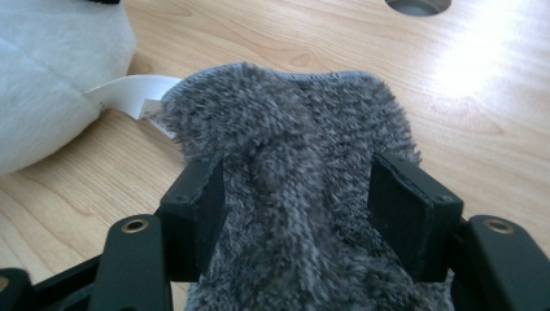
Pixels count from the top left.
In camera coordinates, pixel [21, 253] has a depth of 5.5 inches.
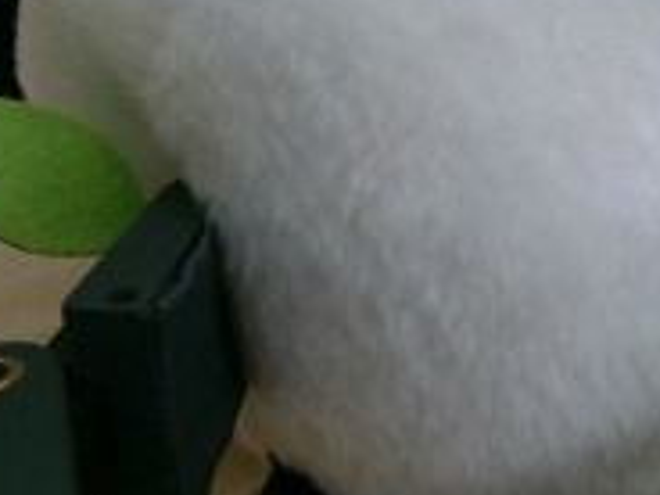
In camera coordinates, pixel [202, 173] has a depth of 3.4 inches.
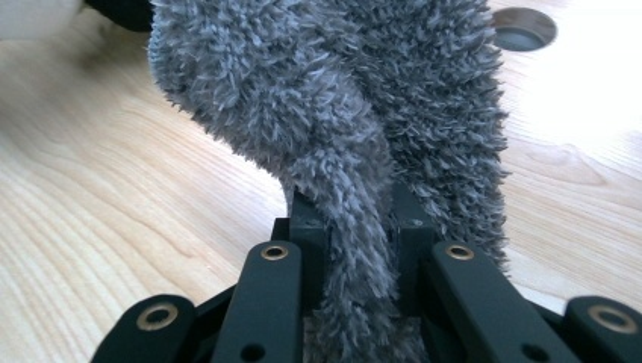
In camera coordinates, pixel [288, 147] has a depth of 3.3 inches.
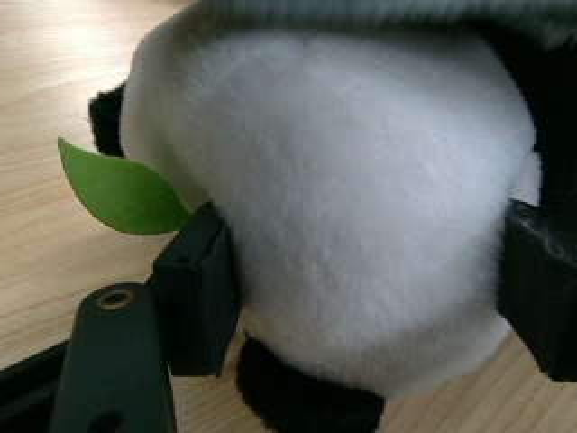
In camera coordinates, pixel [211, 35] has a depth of 3.7 inches.
